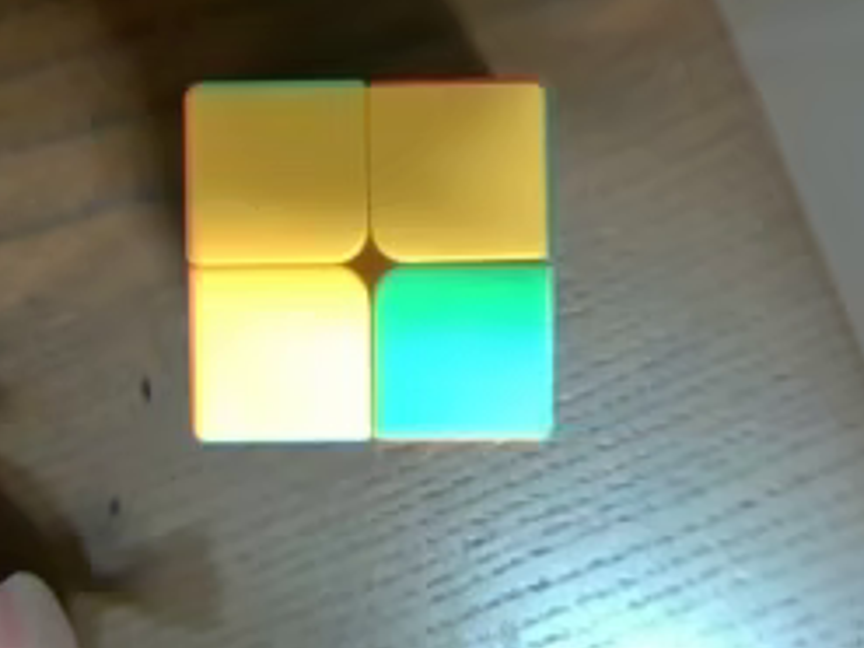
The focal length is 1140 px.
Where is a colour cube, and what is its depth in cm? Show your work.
Location: (365, 225)
Edges: (190, 260), (547, 260)
Span in pixels = 547 - 190 = 357 px
Real span ≈ 4.8 cm
Depth = focal length × real span / span in pixels = 1140 × 4.8 / 357 = 15.3 cm
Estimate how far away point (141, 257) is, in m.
0.205
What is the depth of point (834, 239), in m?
0.195
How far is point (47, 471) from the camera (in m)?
0.207
